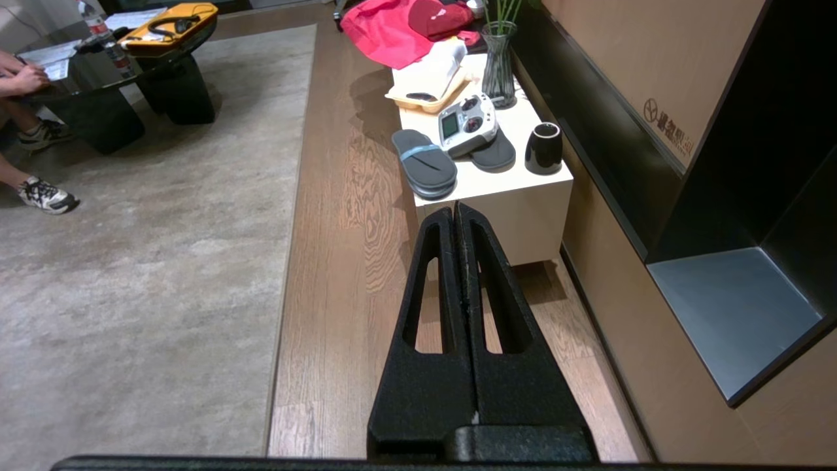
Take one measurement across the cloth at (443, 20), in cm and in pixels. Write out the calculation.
Physical size ≈ 24.5 cm
Edge pixels: (408, 20), (472, 20)
Apparent size = 472 - 408 = 64 px
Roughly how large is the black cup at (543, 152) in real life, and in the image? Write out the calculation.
Physical size ≈ 12.3 cm
Edge pixels: (543, 122), (543, 174)
Apparent size = 174 - 122 = 52 px
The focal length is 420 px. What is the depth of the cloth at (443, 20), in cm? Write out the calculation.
Distance = focal length × physical size / apparent size = 420 × 24.5 / 64 = 160.8 cm
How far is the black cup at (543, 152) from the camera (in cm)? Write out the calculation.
Distance = focal length × physical size / apparent size = 420 × 12.3 / 52 = 99.3 cm
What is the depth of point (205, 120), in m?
2.155
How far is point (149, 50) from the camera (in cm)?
179.6
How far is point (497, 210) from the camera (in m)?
1.045
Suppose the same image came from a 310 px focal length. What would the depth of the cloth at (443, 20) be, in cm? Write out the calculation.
Distance = focal length × physical size / apparent size = 310 × 24.5 / 64 = 118.7 cm
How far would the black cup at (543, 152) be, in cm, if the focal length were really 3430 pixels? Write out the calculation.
Distance = focal length × physical size / apparent size = 3430 × 12.3 / 52 = 811.3 cm
